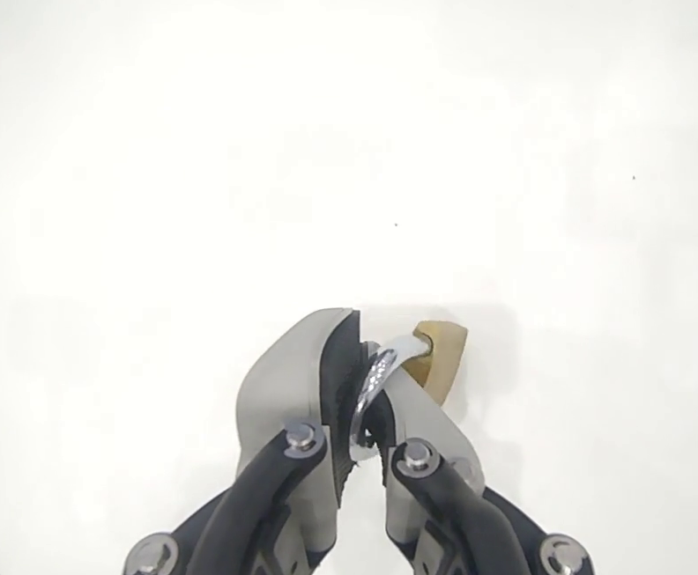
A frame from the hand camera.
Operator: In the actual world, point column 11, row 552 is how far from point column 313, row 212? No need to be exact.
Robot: Roughly 23 cm.
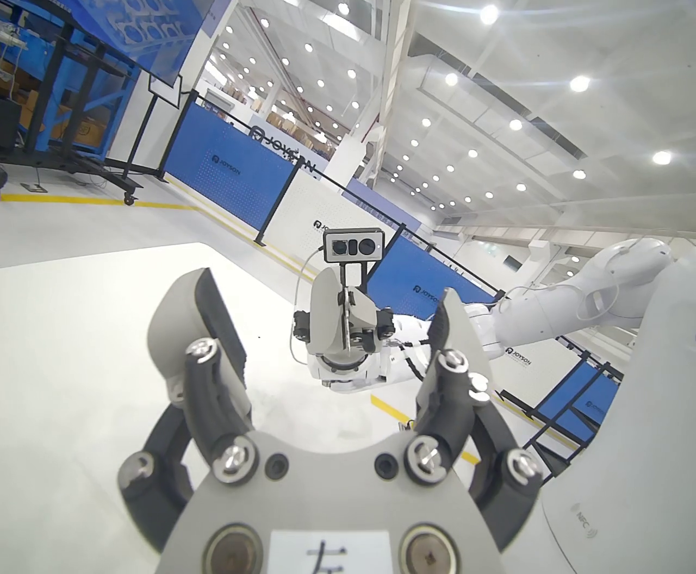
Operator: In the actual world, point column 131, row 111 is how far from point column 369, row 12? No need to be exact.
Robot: Roughly 365 cm.
